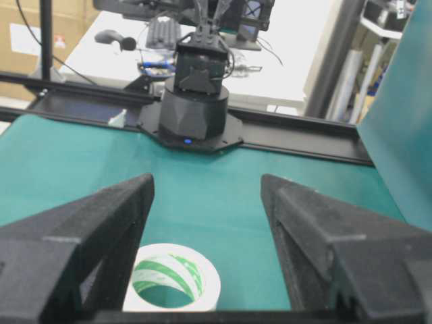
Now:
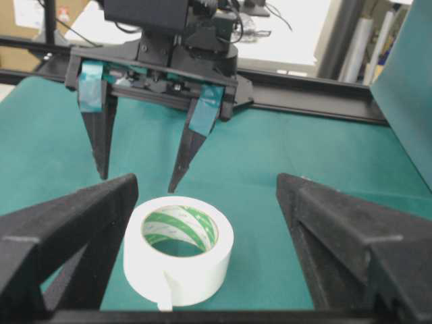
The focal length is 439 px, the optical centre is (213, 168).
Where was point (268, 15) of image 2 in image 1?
[260, 49]
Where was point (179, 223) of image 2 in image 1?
[168, 270]
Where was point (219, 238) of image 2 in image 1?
[206, 287]
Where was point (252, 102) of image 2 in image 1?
[241, 142]
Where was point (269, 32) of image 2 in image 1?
[260, 67]
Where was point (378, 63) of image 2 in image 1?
[367, 93]
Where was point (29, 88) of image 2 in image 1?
[25, 126]
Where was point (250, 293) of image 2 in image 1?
out of view
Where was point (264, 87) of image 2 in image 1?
[253, 125]
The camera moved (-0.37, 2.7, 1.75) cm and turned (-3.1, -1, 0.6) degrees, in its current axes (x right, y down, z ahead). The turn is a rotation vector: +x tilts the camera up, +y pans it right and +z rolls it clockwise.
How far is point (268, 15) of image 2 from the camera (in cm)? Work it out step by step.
Same point in image 1: (260, 49)
Lens distortion: small
Without the rotation = (260, 49) rotated by (3.1, 1, -0.6) degrees = (267, 22)
Disparity in y = 22 - 15 = 7 px, too small to triangulate
Depth by eye ≈ 179.7 cm
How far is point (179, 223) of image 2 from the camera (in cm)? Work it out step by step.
Same point in image 1: (168, 270)
Lens distortion: small
Without the rotation = (168, 270) rotated by (3.1, 1, -0.6) degrees = (177, 246)
Disparity in y = 246 - 223 = 23 px
Pixels from centre = 246 - 168 = 78 px
Depth = (focal length * move down - pixels from centre * move ahead) / disparity = (439 * 2.7 - 78 * 1.75) / 23 = (1185.3 - 136.5) / 23 = 1048.8 / 23 = 45.6 cm
